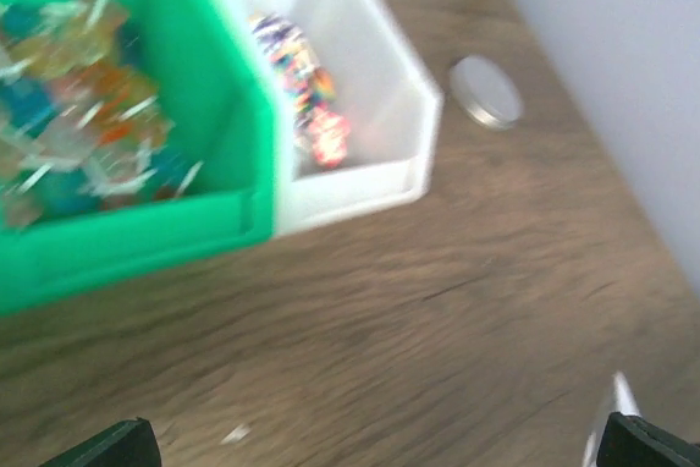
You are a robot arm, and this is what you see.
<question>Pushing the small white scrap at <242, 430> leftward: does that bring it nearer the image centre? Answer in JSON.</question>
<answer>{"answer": "no"}</answer>
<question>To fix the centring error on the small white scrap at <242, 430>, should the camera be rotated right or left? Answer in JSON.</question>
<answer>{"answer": "left"}</answer>
